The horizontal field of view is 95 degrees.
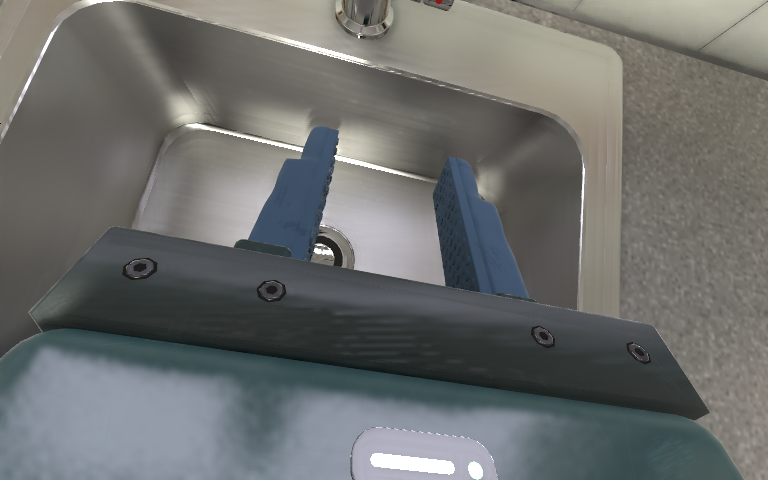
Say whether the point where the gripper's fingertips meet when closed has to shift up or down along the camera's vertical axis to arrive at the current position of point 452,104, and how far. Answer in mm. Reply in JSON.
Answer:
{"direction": "up", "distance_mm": 101}

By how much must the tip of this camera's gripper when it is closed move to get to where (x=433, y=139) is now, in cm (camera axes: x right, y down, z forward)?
(5.5, -8.4, 25.8)

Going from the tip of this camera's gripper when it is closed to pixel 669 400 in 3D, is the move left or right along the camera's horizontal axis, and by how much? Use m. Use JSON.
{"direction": "right", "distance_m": 0.049}

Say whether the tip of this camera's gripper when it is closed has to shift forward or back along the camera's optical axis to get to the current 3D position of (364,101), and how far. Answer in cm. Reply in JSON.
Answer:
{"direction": "forward", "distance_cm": 21.5}

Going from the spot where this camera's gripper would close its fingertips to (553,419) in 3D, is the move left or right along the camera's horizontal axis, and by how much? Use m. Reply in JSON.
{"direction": "right", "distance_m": 0.024}

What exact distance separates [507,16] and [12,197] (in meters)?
0.456

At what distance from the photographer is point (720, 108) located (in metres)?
0.380

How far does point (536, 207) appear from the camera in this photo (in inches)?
15.47

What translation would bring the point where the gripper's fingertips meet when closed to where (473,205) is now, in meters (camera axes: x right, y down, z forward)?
(0.028, 0.020, -0.030)

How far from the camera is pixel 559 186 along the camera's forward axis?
1.189 ft

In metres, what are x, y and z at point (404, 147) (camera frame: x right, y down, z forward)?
(0.025, -0.113, 0.432)

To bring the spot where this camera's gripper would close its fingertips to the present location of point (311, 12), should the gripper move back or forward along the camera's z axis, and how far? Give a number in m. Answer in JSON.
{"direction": "forward", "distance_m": 0.168}

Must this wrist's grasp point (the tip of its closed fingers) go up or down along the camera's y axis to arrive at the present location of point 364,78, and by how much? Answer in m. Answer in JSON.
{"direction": "up", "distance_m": 0.120}

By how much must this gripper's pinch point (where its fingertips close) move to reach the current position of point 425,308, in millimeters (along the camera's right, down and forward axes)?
(6, 45, -84)

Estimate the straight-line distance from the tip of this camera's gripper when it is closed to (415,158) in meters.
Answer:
0.313

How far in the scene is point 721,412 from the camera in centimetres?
30.4

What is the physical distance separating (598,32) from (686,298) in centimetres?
28.1

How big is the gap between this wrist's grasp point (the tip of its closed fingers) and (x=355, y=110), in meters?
0.257

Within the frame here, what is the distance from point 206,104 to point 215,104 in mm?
12

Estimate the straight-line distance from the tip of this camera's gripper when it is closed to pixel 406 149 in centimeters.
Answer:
29.8
